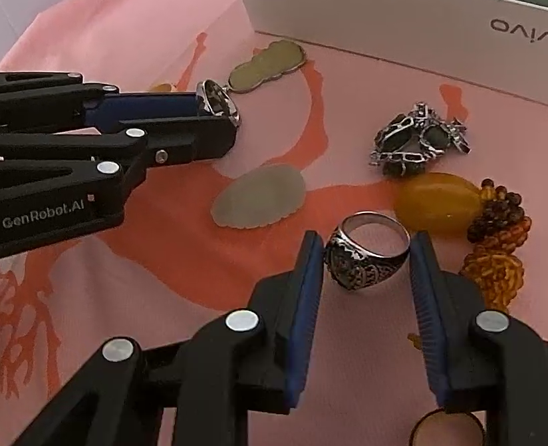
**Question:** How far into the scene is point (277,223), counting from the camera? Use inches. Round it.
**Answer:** around 6 inches

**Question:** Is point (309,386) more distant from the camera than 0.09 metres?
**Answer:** yes

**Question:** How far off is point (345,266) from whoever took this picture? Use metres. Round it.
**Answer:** around 0.12 metres

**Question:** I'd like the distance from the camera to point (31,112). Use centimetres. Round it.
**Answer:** around 15 centimetres

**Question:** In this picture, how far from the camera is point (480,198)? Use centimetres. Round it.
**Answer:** around 11 centimetres

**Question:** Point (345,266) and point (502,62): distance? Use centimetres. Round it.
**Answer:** around 10 centimetres

